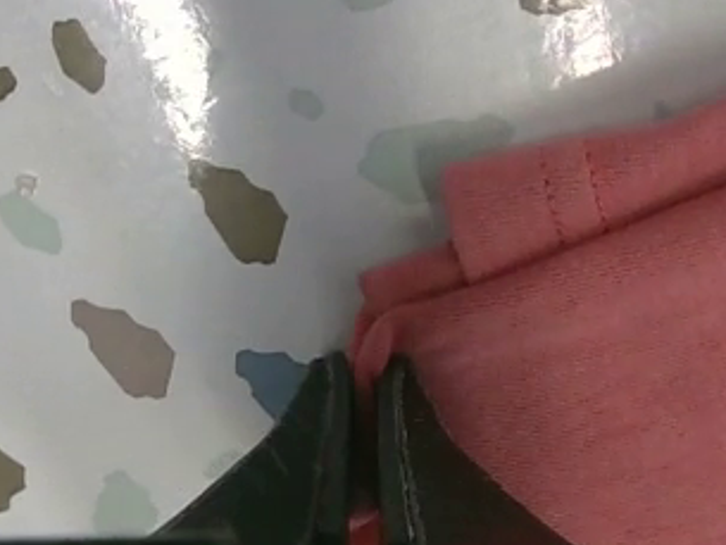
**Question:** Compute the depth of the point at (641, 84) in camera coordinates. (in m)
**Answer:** About 0.132m.

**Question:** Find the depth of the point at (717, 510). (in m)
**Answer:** Maybe 0.148m.

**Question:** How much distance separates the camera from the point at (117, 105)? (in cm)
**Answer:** The point at (117, 105) sits about 13.3cm away.

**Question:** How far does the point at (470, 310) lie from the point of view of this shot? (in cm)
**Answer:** Looks like 13.5cm.

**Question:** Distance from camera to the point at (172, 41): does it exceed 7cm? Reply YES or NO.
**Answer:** YES

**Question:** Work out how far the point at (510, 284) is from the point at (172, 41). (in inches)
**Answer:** Looks like 2.3in.

